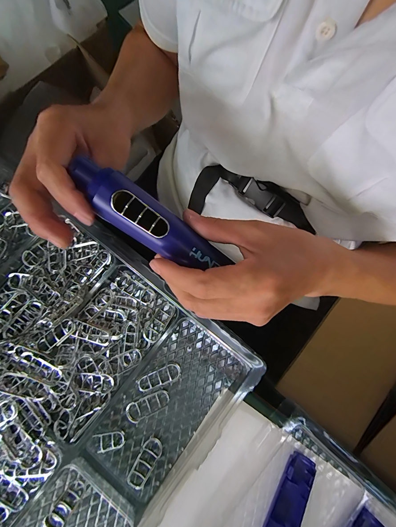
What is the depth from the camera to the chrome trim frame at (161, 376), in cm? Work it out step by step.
Edges: (138, 388), (180, 368)
Actual span parallel to the image plane ≈ 5.8 cm
Apparent span = √((180 − 138)² + (388 − 368)²) = 47 px
Focal length ≈ 250 px
Distance = focal length × actual span / apparent span = 250 × 5.8 / 47 = 30.9 cm
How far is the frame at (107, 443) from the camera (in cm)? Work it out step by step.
Edges: (94, 445), (125, 440)
Actual span parallel to the image plane ≈ 3.7 cm
Apparent span = √((125 − 94)² + (445 − 440)²) = 31 px
Distance = focal length × actual span / apparent span = 250 × 3.7 / 31 = 29.8 cm
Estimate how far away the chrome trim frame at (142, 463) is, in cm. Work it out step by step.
Edges: (158, 438), (132, 488)
Actual span parallel to the image plane ≈ 6.4 cm
Apparent span = √((158 − 132)² + (488 − 438)²) = 56 px
Distance = focal length × actual span / apparent span = 250 × 6.4 / 56 = 28.6 cm
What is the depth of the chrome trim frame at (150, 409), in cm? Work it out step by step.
Edges: (126, 417), (168, 393)
Actual span parallel to the image plane ≈ 5.7 cm
Apparent span = √((168 − 126)² + (417 − 393)²) = 48 px
Distance = focal length × actual span / apparent span = 250 × 5.7 / 48 = 29.7 cm
